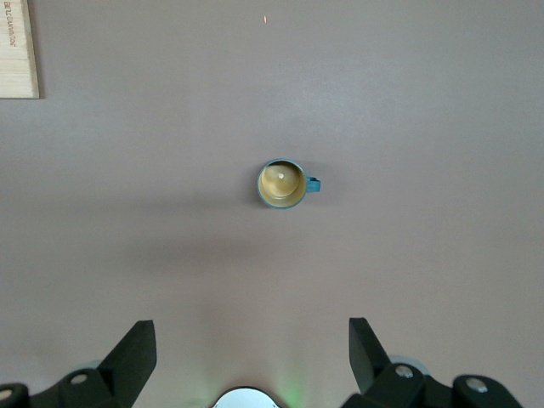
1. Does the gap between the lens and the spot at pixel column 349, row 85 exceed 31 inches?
nope
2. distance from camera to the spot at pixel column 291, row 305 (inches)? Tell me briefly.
Somewhere near 26.7 inches.
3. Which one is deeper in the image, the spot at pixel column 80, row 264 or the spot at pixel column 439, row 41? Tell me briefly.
The spot at pixel column 80, row 264 is further away.
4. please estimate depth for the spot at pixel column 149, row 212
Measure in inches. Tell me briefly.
About 25.4 inches.
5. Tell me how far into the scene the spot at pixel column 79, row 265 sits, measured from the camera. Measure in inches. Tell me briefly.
I'd estimate 26.3 inches.
